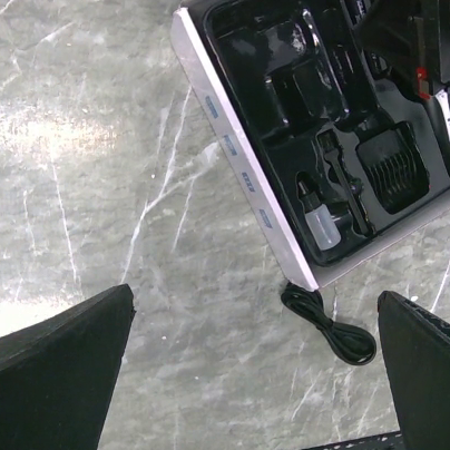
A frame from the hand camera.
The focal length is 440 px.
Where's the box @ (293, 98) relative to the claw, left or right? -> Right.
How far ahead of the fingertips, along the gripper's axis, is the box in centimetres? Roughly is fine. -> Roughly 22 centimeters.
